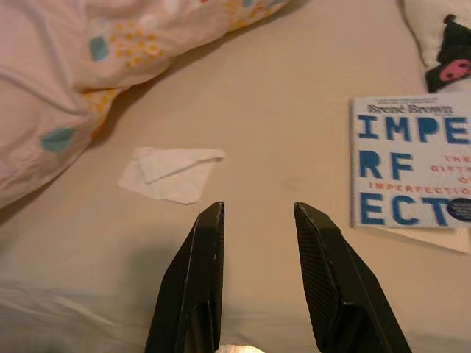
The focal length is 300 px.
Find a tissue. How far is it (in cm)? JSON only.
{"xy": [172, 172], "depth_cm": 35.1}
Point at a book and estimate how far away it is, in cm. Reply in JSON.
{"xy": [408, 172], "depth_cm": 33.9}
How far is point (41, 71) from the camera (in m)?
0.272
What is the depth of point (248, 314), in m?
0.297
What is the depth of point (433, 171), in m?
0.333
